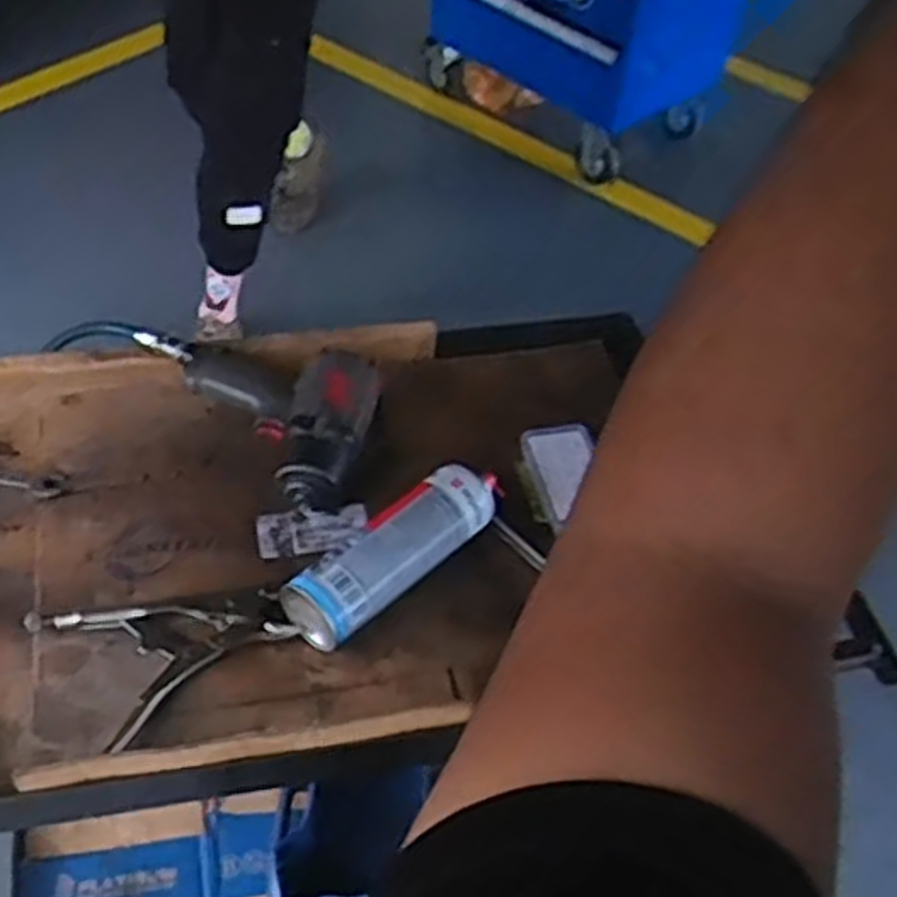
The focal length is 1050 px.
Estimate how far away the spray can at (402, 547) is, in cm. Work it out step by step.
Edge pixels: (295, 631), (490, 476)
Real size ≈ 21.2 cm
Size in the image = sqrt((490 - 295)^2 + (631 - 476)^2) = 249 px
Depth = focal length * real size / size in the image = 1050 * 21.2 / 249 = 89.4 cm
